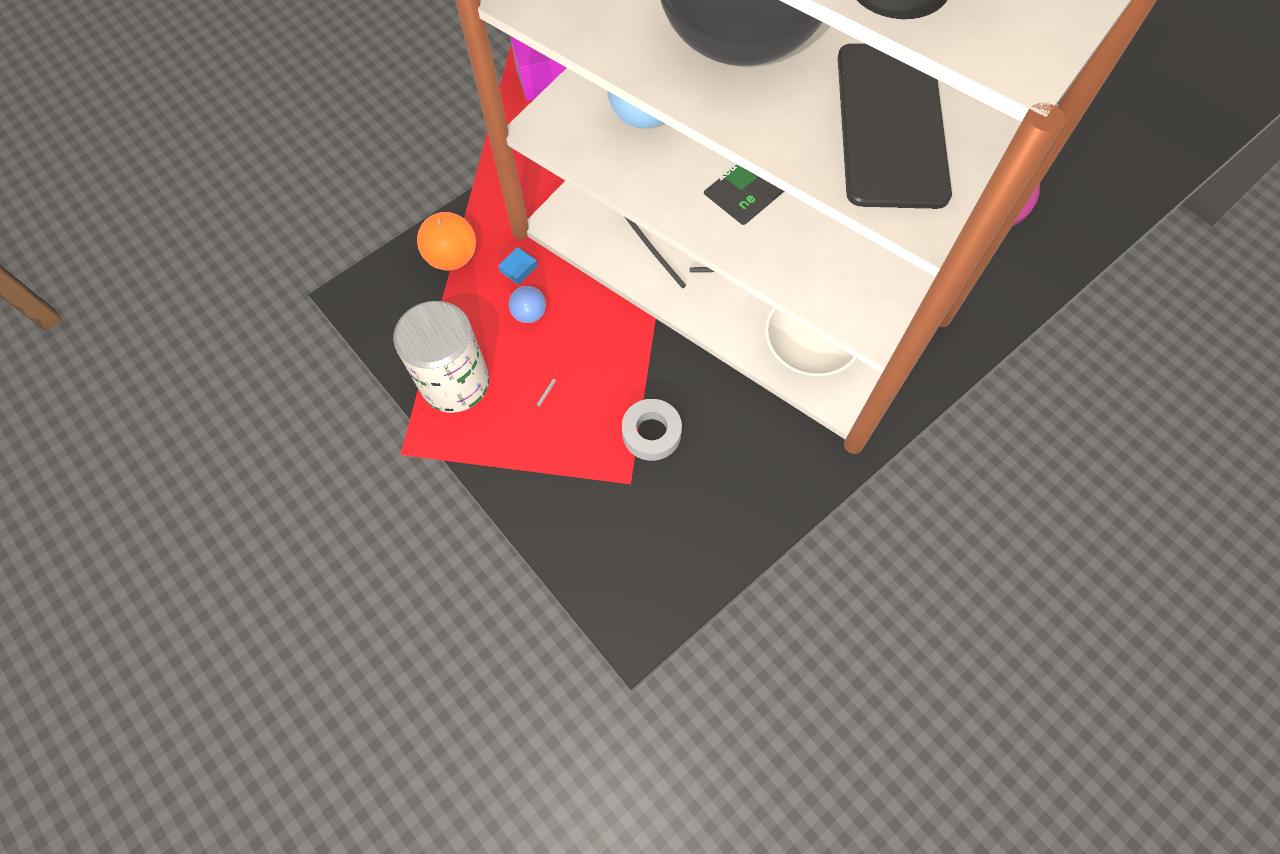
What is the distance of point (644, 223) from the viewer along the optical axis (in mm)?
793

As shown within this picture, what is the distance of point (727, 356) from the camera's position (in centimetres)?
90.4

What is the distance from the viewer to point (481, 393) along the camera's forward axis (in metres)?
0.89

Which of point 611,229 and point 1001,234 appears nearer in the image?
point 1001,234

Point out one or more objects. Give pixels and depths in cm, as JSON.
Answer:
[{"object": "can", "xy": [442, 356], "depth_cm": 79.4}]

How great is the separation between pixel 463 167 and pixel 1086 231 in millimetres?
1559

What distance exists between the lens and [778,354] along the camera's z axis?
888 mm

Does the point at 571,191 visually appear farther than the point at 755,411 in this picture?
Yes

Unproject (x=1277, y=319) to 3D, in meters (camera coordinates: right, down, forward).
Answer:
(1.457, -0.246, 1.928)

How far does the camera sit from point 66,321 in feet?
6.43

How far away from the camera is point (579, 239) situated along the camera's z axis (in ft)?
3.17

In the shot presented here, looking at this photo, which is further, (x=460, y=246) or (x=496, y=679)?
(x=496, y=679)

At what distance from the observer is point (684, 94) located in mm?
655

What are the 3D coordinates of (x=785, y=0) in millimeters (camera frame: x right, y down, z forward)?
(86, -251, 496)

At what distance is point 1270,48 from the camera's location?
108.7 cm

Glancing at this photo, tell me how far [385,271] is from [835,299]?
20.31 inches

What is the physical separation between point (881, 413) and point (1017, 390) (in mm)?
1250

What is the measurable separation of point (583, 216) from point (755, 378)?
0.925 ft
